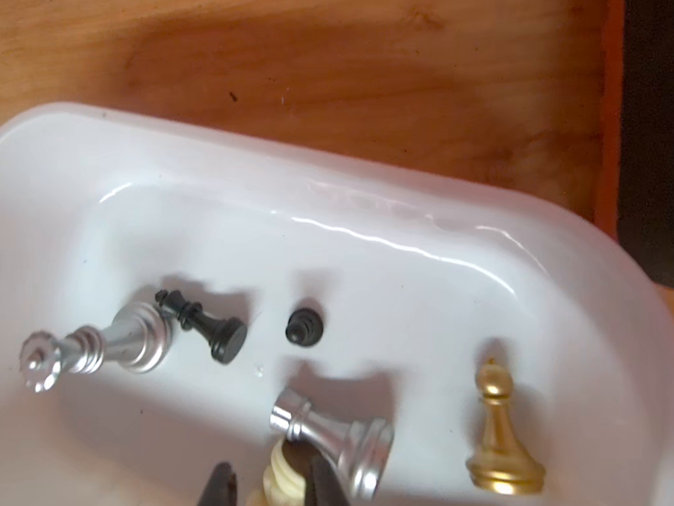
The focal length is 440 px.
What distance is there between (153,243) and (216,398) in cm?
7.6

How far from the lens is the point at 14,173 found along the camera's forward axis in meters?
0.164

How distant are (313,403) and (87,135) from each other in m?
0.138

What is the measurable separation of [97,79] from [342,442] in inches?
8.32

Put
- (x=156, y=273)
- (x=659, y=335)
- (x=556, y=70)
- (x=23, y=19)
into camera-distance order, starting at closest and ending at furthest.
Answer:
(x=659, y=335) < (x=556, y=70) < (x=156, y=273) < (x=23, y=19)

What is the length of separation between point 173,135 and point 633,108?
0.477ft

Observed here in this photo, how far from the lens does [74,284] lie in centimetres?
21.4

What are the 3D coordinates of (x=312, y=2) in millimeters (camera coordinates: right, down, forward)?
(-13, -111, 205)

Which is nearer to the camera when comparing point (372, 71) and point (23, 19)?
point (372, 71)

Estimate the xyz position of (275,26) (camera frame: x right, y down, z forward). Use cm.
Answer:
(-3.1, -10.2, 20.7)

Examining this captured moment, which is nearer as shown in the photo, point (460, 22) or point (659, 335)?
point (659, 335)

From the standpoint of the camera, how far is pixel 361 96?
0.198m

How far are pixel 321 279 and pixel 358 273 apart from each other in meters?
0.016

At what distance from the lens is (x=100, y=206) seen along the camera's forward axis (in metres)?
0.214

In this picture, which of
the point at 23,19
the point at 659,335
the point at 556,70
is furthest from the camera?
the point at 23,19

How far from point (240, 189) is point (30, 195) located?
9.3 cm

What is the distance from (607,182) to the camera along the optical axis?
0.538 feet

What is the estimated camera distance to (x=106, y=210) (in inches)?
8.40

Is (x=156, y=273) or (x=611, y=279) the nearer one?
(x=611, y=279)

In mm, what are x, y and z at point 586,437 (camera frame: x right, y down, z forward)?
(75, 53, 152)

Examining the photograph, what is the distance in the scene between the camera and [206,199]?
20.4 centimetres

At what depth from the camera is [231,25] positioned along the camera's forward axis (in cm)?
21.0

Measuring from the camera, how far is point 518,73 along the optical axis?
0.618ft
